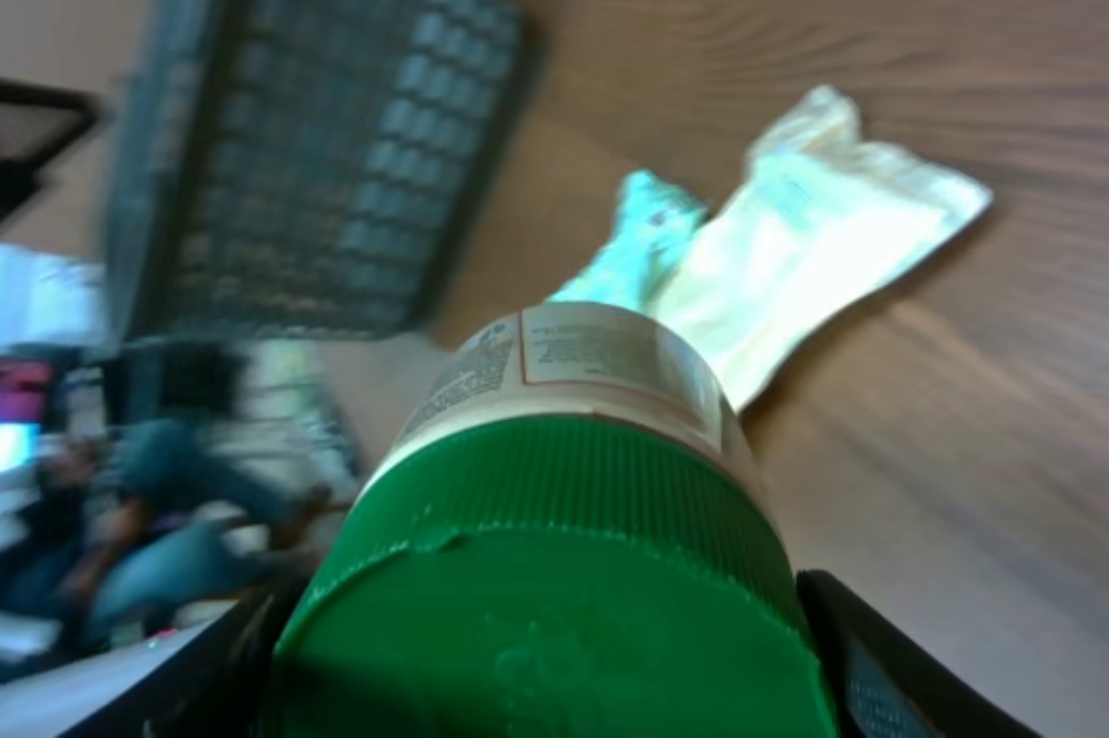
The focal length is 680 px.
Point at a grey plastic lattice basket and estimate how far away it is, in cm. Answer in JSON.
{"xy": [321, 91], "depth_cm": 50.7}
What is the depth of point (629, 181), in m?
0.494
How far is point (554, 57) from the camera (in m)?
0.603
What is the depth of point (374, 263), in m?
0.622
